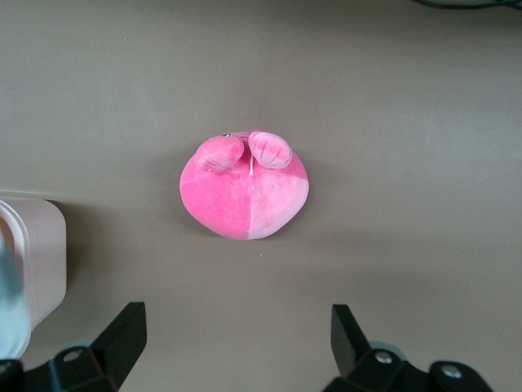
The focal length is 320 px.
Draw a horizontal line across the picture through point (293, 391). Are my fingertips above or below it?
above
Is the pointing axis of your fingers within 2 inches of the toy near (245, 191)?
yes
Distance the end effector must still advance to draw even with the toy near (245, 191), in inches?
9.7 inches
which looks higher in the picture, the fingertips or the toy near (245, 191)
the toy near (245, 191)
